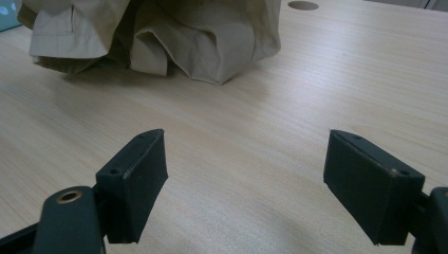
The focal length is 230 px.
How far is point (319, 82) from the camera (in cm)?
21.5
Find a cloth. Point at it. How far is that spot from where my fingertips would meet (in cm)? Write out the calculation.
Where the fingertips would meet: at (241, 140), depth ≈ 11.2 cm
Cloth: at (201, 36), depth ≈ 21.1 cm
Ahead = object depth - fingertip depth = 21.1 - 11.2 = 9.9 cm
Right of the fingertips ≈ -2.9 cm
Down from the fingertips ≈ -9.0 cm
Distance = sqrt(ahead^2 + right^2 + down^2) = sqrt(9.9^2 + (-2.9)^2 + (-9.0)^2) = 13.7 cm
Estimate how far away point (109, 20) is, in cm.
18.0
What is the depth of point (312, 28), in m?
0.307
